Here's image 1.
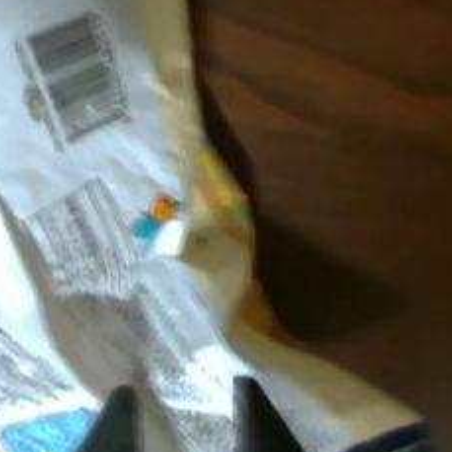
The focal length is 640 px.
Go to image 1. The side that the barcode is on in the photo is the left.
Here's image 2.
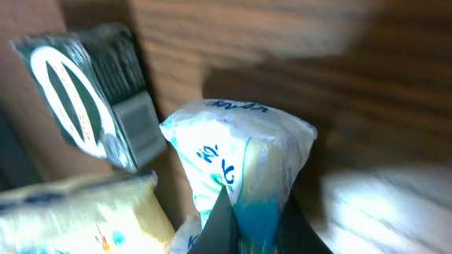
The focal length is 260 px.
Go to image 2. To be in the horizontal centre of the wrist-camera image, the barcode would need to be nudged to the right.
